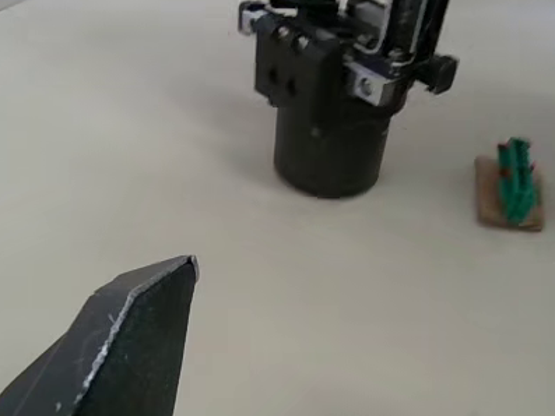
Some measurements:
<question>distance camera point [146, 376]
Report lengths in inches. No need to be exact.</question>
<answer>3 in</answer>
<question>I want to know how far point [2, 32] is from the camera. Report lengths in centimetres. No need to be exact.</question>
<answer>33 cm</answer>
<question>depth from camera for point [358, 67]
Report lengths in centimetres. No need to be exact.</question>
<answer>19 cm</answer>
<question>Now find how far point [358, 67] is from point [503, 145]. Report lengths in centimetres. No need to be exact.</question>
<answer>9 cm</answer>
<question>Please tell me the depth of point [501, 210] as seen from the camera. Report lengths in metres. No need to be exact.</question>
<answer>0.22 m</answer>
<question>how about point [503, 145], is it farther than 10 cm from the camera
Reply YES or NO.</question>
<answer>YES</answer>
